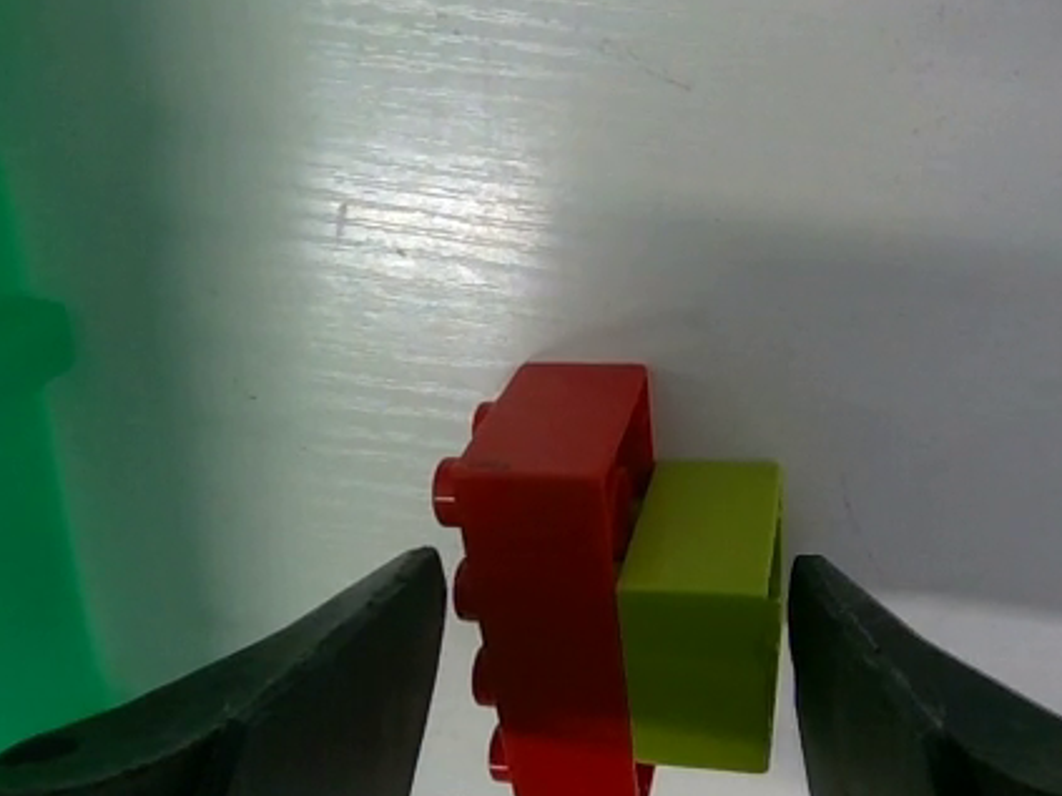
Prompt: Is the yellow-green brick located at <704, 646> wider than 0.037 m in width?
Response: No

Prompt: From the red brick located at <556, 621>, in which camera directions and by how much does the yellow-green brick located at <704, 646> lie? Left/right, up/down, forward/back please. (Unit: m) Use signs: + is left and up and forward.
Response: -0.019, -0.003, -0.001

